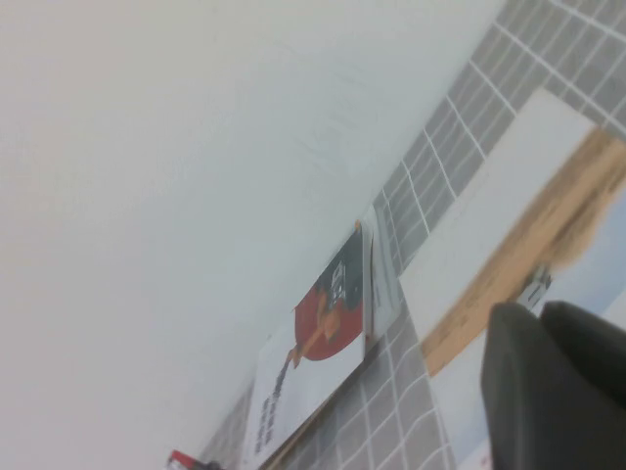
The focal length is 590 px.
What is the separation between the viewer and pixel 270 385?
80.2cm

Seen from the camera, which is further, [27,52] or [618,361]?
[27,52]

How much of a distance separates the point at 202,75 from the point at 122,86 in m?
0.10

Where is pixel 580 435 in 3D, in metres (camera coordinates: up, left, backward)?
(-0.024, -0.034, -0.073)

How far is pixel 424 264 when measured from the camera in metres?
0.55

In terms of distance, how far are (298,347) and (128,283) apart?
0.916 ft

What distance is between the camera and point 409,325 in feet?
1.87

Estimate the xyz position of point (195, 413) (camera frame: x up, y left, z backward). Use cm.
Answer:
(-28.6, 18.3, -98.7)

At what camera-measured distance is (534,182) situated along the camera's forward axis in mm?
444

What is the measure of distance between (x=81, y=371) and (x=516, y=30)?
0.78 meters

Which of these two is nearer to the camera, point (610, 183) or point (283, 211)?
point (610, 183)

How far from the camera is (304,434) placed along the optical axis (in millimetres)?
697

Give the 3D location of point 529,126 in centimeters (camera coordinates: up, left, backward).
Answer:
(9.4, -18.3, -48.5)

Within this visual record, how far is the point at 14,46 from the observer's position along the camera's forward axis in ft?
2.33

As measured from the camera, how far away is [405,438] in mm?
495

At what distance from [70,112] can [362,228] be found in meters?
0.40

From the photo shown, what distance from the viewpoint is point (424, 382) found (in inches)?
19.79

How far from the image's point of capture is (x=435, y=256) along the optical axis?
1.768 ft

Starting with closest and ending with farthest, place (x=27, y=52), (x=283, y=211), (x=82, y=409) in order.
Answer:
(x=27, y=52), (x=283, y=211), (x=82, y=409)

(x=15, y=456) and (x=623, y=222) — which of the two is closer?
(x=623, y=222)

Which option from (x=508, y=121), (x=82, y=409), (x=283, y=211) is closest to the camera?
(x=508, y=121)

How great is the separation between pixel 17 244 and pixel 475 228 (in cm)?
64.1

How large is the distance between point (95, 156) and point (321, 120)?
0.30 meters
